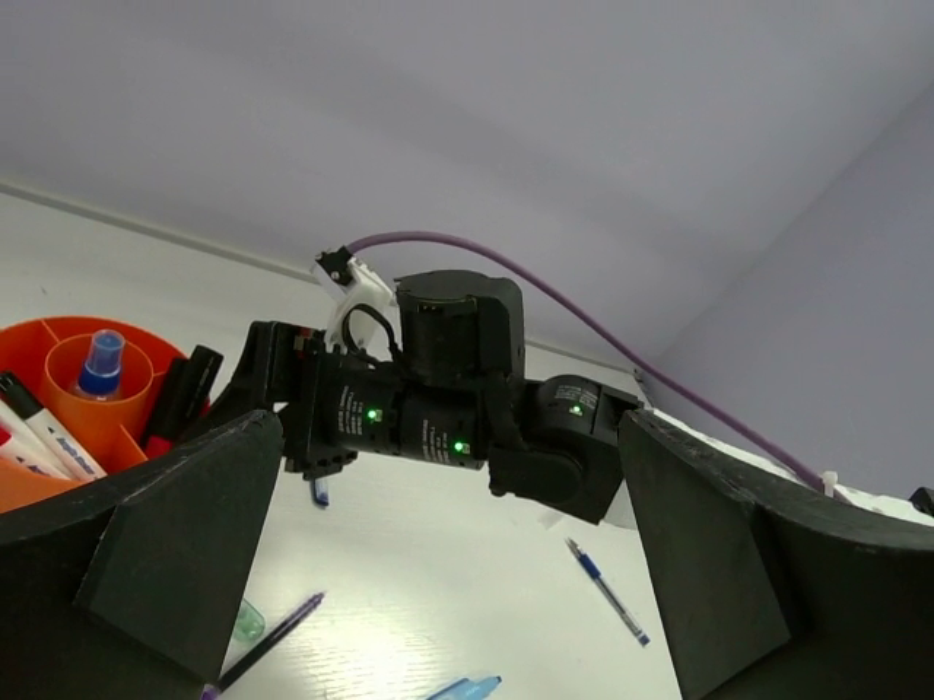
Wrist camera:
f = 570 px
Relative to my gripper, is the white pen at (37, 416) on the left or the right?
Left!
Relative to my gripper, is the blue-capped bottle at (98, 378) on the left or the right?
Left!
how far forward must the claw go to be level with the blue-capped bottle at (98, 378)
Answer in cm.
Roughly 14cm.
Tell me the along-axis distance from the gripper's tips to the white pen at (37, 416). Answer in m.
It's 0.11m.
